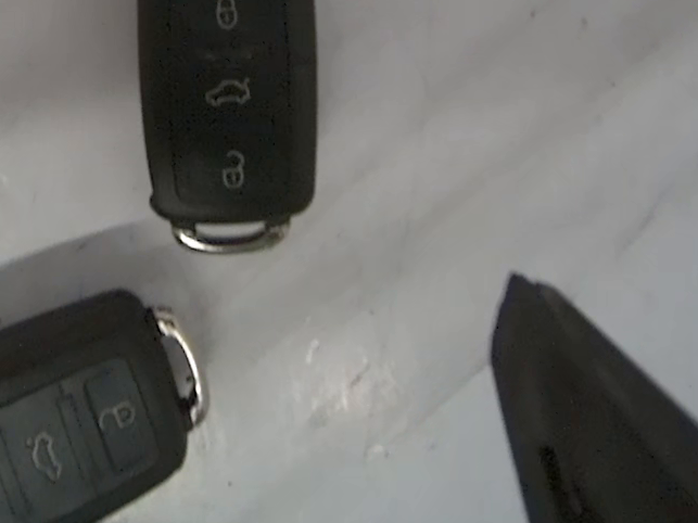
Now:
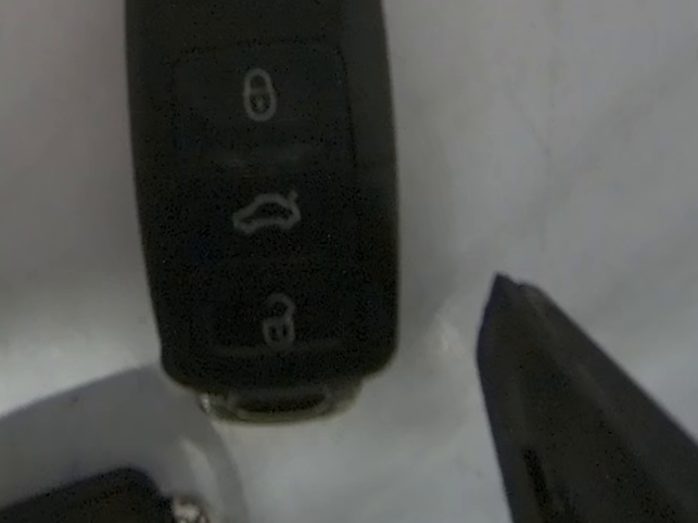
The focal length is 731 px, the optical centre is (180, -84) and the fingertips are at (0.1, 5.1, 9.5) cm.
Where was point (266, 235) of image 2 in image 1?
[227, 108]
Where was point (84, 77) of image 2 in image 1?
[102, 5]
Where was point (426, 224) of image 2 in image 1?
[340, 124]
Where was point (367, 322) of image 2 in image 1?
[294, 173]
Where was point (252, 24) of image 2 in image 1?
out of view
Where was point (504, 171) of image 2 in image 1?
[395, 91]
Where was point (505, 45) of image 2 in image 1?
[398, 1]
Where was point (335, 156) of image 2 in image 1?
[276, 56]
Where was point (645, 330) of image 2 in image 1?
[493, 207]
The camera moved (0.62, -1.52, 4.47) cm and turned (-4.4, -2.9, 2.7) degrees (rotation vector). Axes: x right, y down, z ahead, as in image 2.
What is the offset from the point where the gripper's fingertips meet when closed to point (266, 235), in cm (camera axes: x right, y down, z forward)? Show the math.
Match in image 1: (227, 108)
Lens distortion: small
Without the rotation = (227, 108) rotated by (4.4, 2.9, -2.7) degrees = (271, 47)
Shift in y = 47 − 235 = -188 px
Pixels from centre = 47 − (-84) = 131 px
Depth = (focal length × move down − pixels from centre × move ahead) ÷ shift = (731 × (-1.52) − 131 × 4.47) ÷ (-188) = (-1111.12 − 585.57) ÷ (-188) = -1696.69 ÷ (-188) = 9.0 cm
Right of the camera ≈ 1.1 cm
Down from the camera ≈ 3.7 cm
From the fingertips = (right, down, depth) − fingertips = (1.1, 3.7, 9.0) − (0.1, 5.1, 9.5) = (1.0, -1.4, -0.5) cm
Between the fingers? maybe
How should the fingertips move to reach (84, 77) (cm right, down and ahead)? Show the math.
Match in image 1: (102, 5)
Lens distortion: small
Without the rotation = (102, 5) rotated by (4.4, 2.9, -2.7) degrees = (143, -49)
Shift in y = -49 − 77 = -126 px
Pixels from centre = -49 − (-84) = 35 px
Depth = (focal length × move down − pixels from centre × move ahead) ÷ shift = (731 × (-1.52) − 35 × 4.47) ÷ (-126) = (-1111.12 − 156.45) ÷ (-126) = -1267.57 ÷ (-126) = 10.1 cm
Right of the camera = (x − centre x) × depth ÷ focal length = (84 − 180) × 10.1 ÷ 731 = -1.3 cm
Down from the camera = (y − centre y) × depth ÷ focal length = (77 − (-84)) × 10.1 ÷ 731 = 2.2 cm
From the fingertips = (right, down, depth) − fingertips = (-1.3, 2.2, 10.1) − (0.1, 5.1, 9.5) = (-1.4, -2.9, 0.6) cm
Between the fingers? no
